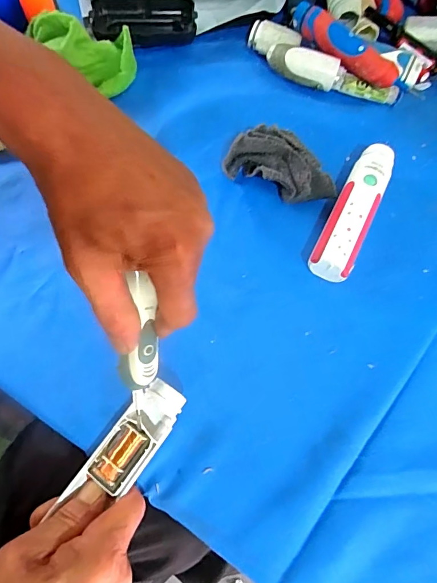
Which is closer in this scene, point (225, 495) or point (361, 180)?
point (225, 495)

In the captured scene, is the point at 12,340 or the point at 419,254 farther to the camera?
the point at 419,254

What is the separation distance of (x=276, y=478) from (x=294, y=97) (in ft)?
1.219

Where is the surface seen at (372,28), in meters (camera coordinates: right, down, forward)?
(0.172, -0.295, 0.444)

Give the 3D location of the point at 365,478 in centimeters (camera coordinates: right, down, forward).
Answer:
(11.0, 14.0, 29.6)

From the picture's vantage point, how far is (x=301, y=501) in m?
0.290

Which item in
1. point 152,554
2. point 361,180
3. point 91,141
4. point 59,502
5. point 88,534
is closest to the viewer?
point 91,141

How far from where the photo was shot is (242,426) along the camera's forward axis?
304 millimetres

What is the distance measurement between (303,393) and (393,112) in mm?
325

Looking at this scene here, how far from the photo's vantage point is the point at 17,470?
32.7 cm

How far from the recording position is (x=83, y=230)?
0.638 feet

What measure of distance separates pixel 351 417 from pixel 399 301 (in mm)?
114

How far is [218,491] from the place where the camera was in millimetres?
289

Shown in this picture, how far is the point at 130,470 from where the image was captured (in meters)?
0.274

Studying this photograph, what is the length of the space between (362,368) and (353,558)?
0.136m

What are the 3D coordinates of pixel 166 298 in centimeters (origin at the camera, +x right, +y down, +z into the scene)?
(-2.8, 0.4, 21.4)

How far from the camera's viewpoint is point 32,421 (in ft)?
1.100

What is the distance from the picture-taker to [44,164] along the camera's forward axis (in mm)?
185

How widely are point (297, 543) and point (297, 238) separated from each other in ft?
0.810

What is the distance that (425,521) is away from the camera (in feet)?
0.946

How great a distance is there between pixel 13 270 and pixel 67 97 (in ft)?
0.662

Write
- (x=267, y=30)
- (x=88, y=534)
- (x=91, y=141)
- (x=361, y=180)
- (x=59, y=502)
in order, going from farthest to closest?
(x=267, y=30), (x=361, y=180), (x=59, y=502), (x=88, y=534), (x=91, y=141)

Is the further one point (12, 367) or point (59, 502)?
point (12, 367)
